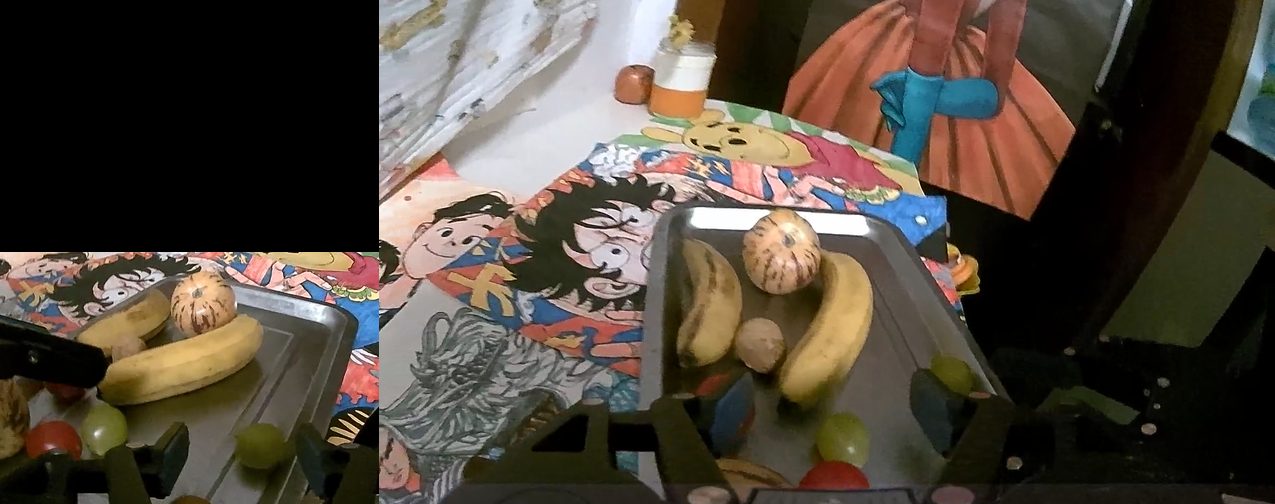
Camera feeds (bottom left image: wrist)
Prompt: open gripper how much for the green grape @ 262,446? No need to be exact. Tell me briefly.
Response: I'd say 3 cm.

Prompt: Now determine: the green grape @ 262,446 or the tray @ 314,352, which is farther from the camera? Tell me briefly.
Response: The tray is the more distant one.

